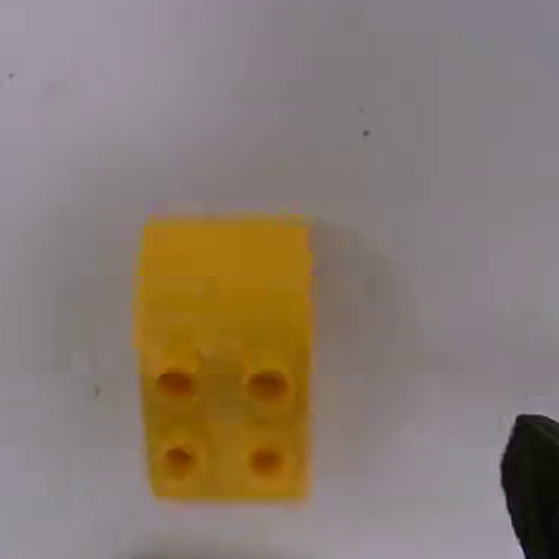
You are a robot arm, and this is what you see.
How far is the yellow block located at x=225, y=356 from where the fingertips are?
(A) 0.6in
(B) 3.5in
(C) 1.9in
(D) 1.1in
(A)

